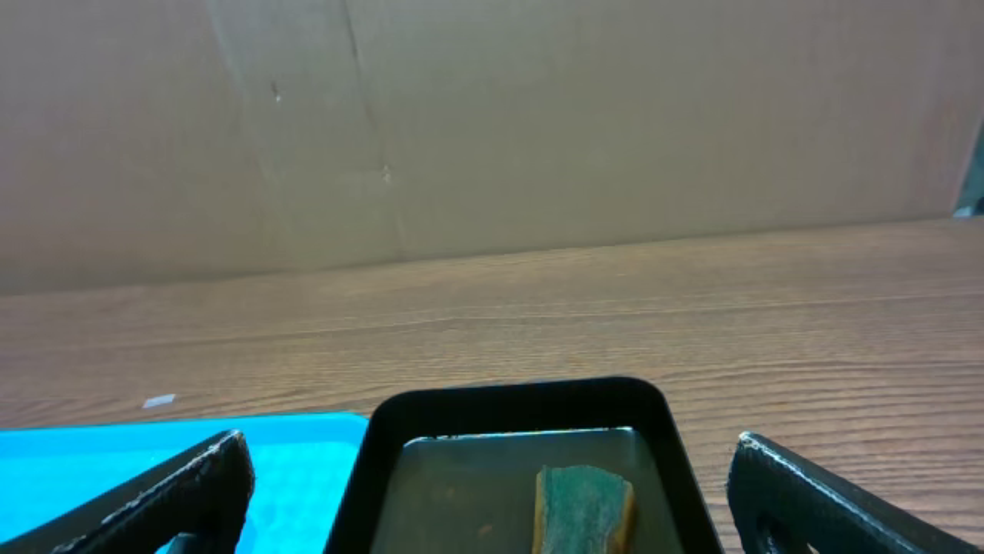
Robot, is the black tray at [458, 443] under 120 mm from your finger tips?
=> No
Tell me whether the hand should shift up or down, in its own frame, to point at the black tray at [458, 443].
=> Down
